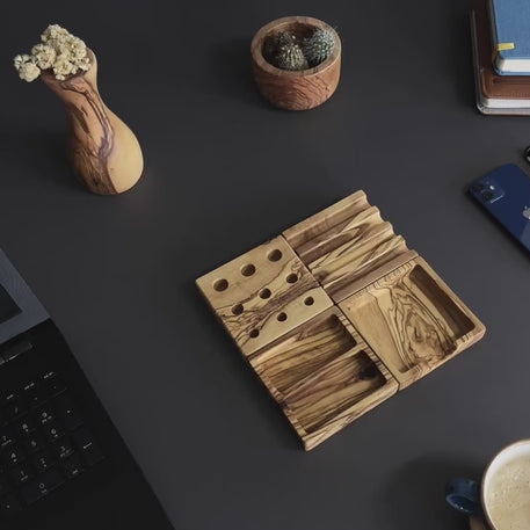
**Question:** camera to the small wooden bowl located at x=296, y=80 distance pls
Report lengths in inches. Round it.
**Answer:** 41 in

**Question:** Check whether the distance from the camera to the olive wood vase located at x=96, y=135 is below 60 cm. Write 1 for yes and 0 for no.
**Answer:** 0

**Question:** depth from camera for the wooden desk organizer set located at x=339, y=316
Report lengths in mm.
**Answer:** 978 mm

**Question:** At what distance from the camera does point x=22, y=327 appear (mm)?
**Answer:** 966 mm

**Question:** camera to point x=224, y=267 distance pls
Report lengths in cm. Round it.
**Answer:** 100 cm

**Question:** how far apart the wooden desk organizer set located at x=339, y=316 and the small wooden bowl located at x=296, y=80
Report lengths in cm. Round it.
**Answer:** 24 cm

